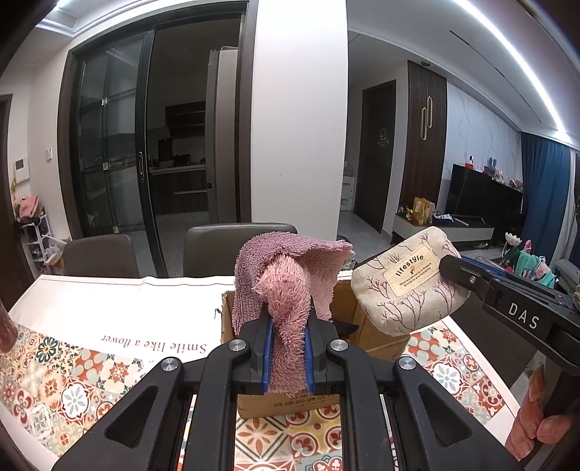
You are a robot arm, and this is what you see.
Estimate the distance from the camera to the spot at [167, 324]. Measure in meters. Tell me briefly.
About 0.44 m from the camera.
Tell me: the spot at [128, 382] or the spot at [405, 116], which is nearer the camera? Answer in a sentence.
Pretty sure it's the spot at [128, 382].
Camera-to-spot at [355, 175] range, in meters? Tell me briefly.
Maybe 3.48 m.
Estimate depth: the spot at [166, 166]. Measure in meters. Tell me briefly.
Looks like 3.04 m.
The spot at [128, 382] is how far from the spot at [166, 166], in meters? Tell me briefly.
Estimated: 3.56 m.
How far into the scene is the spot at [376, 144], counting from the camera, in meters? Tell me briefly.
Around 2.81 m.
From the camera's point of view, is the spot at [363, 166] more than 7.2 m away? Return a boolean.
false
